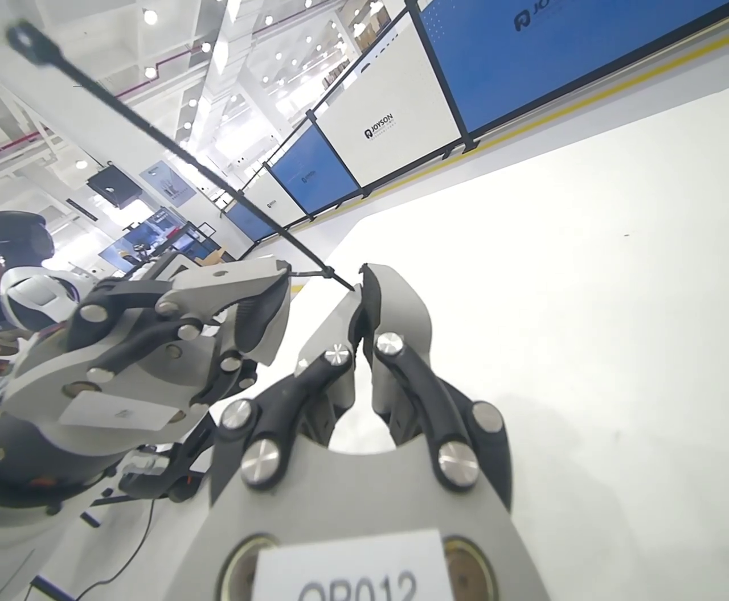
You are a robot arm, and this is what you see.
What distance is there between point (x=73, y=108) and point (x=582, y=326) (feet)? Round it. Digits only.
20
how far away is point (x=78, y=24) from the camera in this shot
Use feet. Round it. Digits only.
11
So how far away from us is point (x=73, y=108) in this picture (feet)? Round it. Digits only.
11
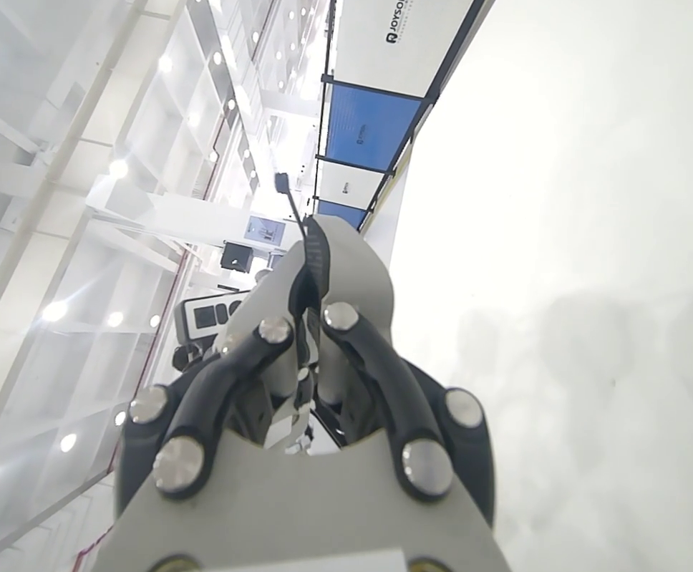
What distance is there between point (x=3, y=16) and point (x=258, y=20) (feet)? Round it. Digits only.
16
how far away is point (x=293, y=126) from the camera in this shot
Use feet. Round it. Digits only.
22
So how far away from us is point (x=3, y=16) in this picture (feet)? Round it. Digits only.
10
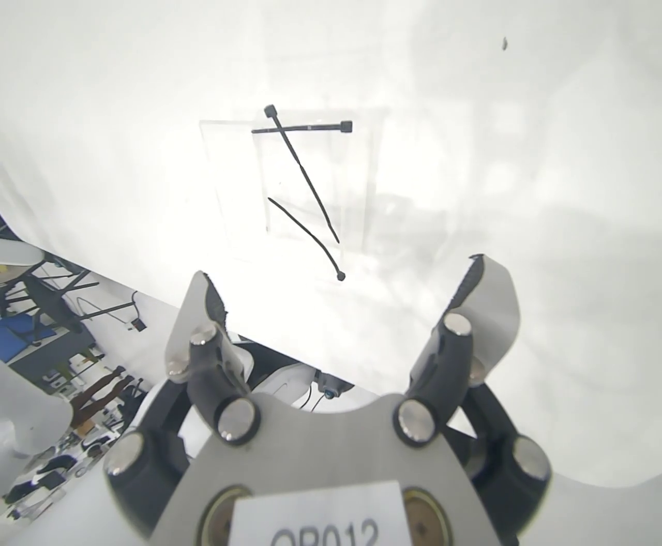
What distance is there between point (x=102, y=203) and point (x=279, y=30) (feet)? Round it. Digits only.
1
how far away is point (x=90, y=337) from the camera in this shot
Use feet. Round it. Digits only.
11
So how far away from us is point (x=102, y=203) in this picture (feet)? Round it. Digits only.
1
